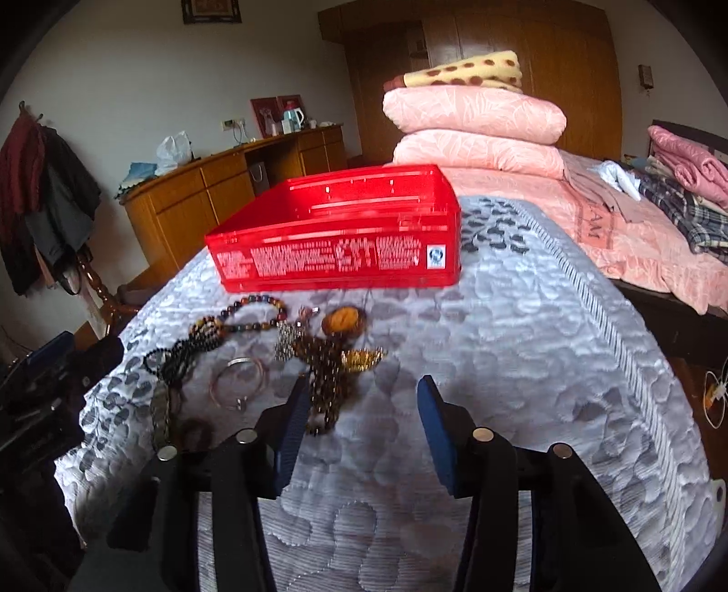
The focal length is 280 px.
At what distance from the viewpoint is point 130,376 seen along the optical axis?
195 millimetres

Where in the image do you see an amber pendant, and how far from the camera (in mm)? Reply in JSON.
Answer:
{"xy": [344, 318], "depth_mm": 213}

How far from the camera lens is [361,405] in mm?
159

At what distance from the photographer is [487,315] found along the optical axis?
20.2 cm

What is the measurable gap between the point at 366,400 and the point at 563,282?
0.215 metres

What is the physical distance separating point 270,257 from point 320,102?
3.630 m

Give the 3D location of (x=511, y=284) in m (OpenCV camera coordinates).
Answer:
(0.133, -0.024, 0.228)

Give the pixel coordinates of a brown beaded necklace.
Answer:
(326,381)

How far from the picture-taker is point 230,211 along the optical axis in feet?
5.335

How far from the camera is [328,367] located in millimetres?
173

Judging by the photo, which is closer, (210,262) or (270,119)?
(210,262)

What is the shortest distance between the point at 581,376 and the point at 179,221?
1.780 meters

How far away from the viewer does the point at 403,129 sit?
2.972 feet

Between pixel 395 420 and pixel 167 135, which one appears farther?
pixel 167 135

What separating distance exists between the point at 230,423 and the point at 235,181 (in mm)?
1896

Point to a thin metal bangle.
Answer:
(238, 380)

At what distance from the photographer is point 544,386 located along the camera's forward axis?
5.62 inches

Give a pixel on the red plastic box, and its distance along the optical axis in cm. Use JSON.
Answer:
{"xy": [346, 254], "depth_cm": 23.3}

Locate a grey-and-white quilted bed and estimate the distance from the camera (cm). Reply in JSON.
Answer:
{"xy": [523, 327], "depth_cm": 18.5}

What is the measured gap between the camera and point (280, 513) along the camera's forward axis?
0.108m

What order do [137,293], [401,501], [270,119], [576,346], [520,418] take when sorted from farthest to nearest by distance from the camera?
[270,119] > [137,293] > [576,346] > [520,418] > [401,501]

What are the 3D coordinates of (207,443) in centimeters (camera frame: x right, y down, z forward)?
(-9.9, 8.4, 14.2)

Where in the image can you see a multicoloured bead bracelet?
(255,314)
